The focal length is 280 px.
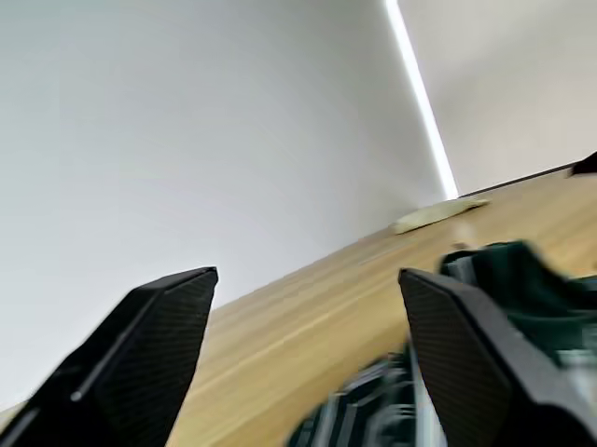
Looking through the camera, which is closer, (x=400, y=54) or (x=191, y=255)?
(x=191, y=255)

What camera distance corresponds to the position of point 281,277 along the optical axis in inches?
29.48

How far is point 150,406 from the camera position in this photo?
6.3cm

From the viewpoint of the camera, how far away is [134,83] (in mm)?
592

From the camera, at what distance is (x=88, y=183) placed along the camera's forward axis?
560 mm

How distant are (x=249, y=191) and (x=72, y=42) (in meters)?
0.443

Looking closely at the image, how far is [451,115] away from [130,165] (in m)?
0.928

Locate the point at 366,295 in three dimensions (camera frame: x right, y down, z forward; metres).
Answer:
(0.091, 0.077, 0.402)

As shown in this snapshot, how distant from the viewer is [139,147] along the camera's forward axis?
0.599 metres

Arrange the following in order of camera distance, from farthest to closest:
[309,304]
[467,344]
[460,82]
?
[460,82], [309,304], [467,344]

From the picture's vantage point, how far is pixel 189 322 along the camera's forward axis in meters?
0.082

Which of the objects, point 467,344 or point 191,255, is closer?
point 467,344

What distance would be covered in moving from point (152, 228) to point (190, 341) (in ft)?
1.986

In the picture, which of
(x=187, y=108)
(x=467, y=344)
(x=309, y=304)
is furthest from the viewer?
(x=187, y=108)

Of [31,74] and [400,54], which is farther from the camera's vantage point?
[400,54]

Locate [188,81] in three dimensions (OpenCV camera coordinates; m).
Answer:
(-0.254, -0.360, 0.634)

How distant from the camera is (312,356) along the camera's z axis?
29.6 centimetres

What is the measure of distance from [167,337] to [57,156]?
0.664 m

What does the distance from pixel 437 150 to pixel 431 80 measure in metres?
0.219

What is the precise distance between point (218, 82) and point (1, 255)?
21.86 inches

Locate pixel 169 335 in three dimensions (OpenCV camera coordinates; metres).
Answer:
(-0.033, 0.024, 0.071)

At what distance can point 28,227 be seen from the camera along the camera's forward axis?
1.709ft

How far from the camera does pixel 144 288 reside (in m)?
0.070
